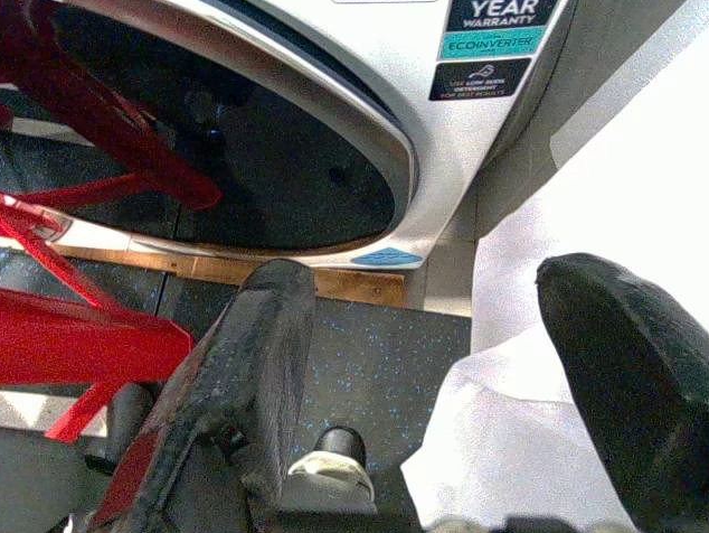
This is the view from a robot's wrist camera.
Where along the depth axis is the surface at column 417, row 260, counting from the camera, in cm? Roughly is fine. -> 64
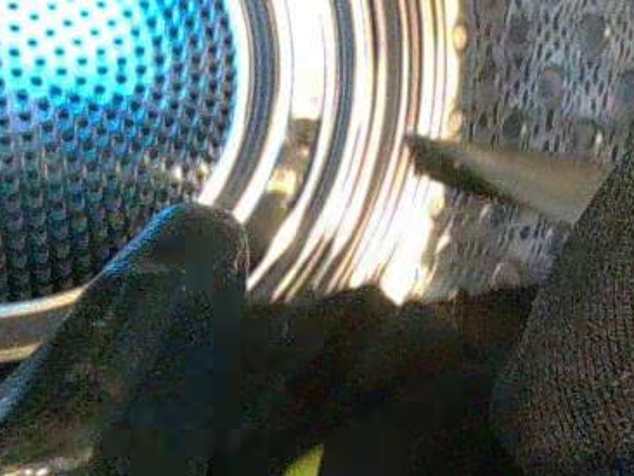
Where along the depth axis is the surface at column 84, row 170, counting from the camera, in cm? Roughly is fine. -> 49
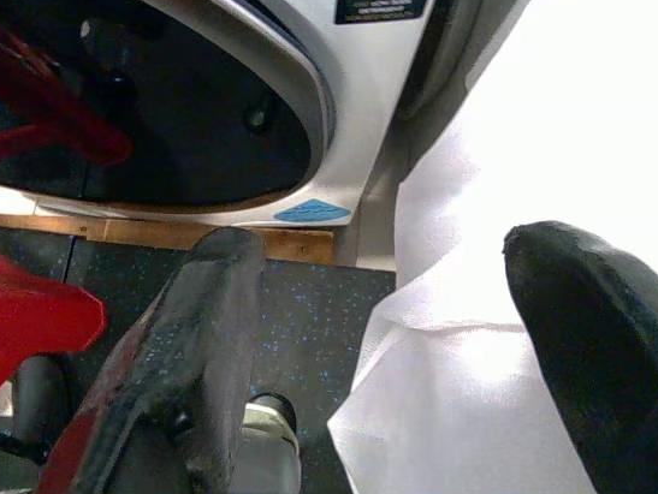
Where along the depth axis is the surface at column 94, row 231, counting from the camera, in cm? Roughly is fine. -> 70
